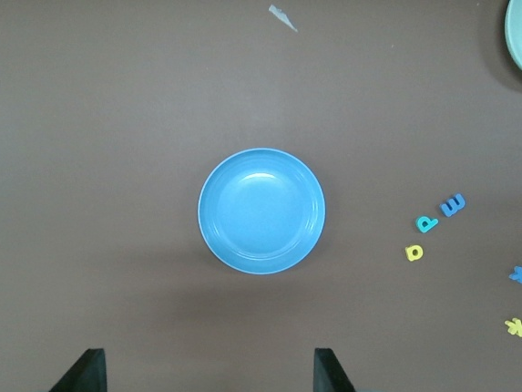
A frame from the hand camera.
Quick check: width of the blue plate at (261, 205)? Answer in a sentence.
Answer: My estimate is 19.7 cm.
What's the depth to the blue plate at (261, 205)? Tell me briefly.
Answer: Somewhere near 56.4 cm.
